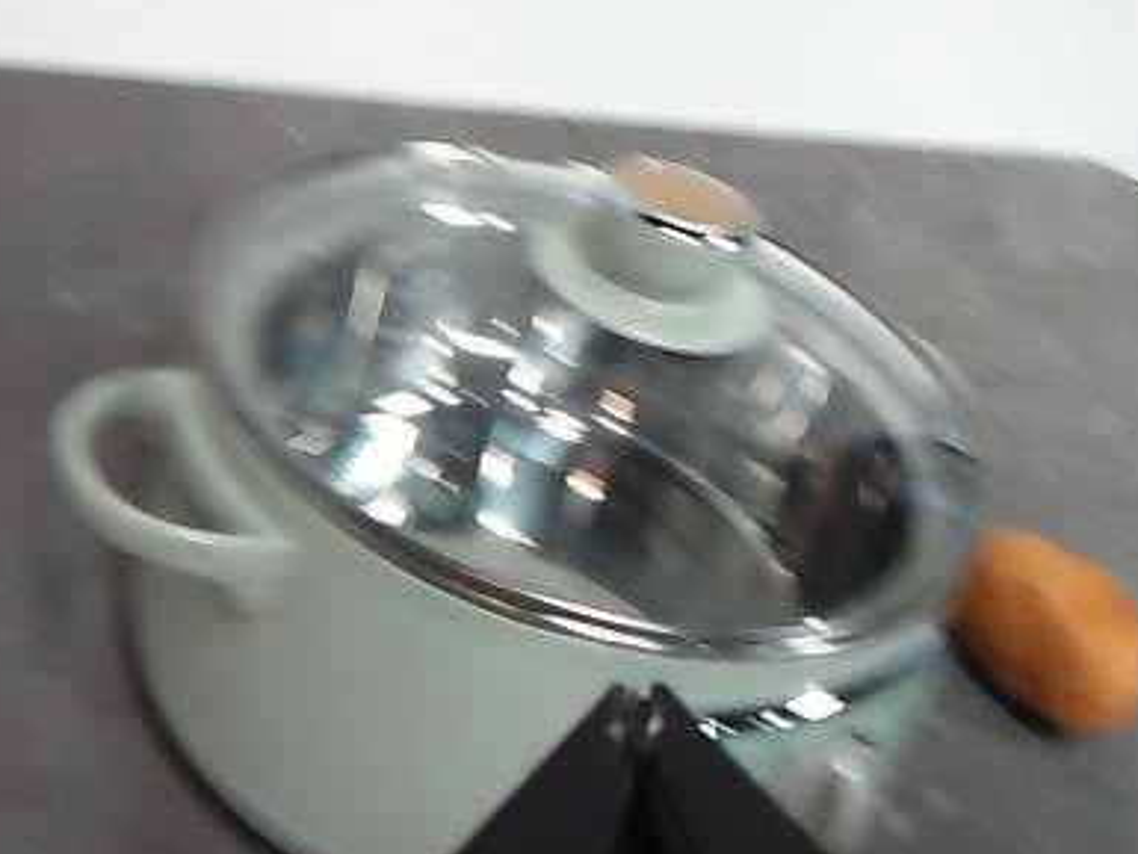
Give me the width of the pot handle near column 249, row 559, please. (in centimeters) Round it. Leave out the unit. 4
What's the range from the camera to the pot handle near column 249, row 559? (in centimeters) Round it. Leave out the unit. 32
